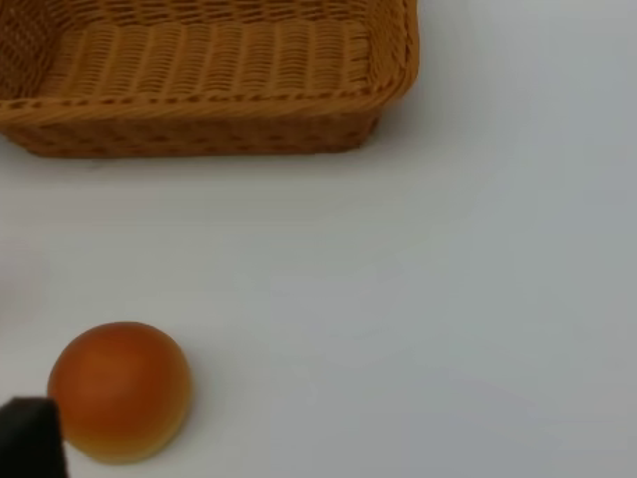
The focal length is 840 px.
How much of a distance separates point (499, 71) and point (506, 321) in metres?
0.225

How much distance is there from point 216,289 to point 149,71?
0.206m

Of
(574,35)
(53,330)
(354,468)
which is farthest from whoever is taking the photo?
(574,35)

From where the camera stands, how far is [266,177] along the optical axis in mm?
545

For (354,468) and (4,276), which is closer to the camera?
(354,468)

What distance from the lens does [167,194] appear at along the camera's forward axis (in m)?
0.544

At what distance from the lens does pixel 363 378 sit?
17.13 inches

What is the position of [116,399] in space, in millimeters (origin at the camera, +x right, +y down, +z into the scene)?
(-91, 72, 388)

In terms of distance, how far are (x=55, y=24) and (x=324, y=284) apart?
32.1 cm

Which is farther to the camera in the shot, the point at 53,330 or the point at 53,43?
the point at 53,43

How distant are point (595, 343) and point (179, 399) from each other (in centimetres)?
21.3

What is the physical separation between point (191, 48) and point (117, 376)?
0.313 meters

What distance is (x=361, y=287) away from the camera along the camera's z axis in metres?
0.476

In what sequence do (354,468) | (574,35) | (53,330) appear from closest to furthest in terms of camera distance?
1. (354,468)
2. (53,330)
3. (574,35)

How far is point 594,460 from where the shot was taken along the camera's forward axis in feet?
1.284

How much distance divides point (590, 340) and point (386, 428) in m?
0.118

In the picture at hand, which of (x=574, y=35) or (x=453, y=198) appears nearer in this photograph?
(x=453, y=198)

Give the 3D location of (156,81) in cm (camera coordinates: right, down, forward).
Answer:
(-11.5, -11.2, 60.3)

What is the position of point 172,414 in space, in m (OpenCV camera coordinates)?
(-0.069, 0.083, 0.404)

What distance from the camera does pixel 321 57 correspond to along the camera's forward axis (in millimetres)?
604

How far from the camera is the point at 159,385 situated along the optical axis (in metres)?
0.397

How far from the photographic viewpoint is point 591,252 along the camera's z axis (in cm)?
47.6

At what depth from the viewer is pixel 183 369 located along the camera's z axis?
416 mm
